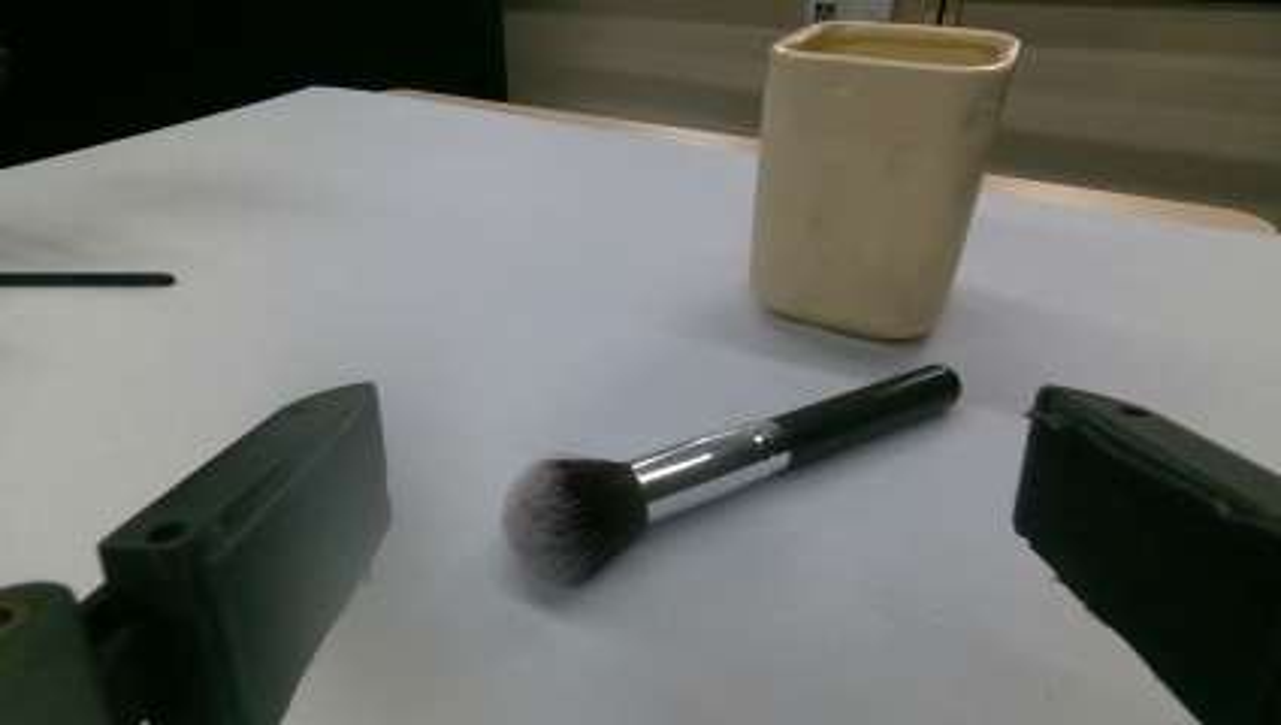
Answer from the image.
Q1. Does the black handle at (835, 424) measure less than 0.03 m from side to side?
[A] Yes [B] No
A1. [A] Yes

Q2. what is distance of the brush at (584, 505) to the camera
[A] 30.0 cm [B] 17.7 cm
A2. [B] 17.7 cm

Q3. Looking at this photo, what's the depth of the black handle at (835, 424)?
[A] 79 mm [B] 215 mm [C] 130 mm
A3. [B] 215 mm

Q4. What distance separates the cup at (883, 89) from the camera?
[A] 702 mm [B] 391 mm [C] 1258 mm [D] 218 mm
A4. [D] 218 mm

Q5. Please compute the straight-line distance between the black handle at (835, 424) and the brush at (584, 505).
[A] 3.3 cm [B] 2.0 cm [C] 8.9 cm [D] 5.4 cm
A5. [C] 8.9 cm

